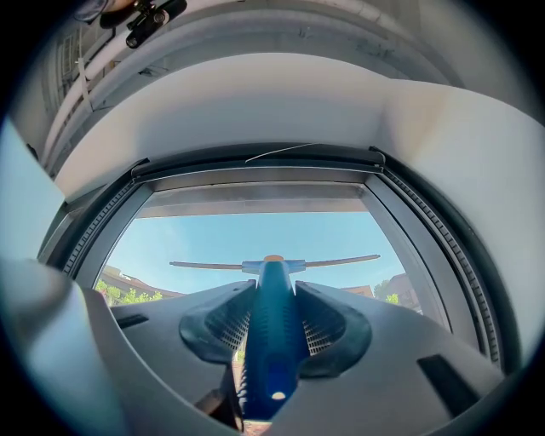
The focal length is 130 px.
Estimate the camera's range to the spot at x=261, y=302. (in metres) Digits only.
0.095

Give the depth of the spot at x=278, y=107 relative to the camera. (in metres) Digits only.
0.298

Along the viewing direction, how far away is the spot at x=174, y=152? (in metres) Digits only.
0.361

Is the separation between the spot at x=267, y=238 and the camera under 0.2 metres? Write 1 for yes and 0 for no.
0

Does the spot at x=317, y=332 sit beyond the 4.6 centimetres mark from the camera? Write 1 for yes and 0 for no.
1

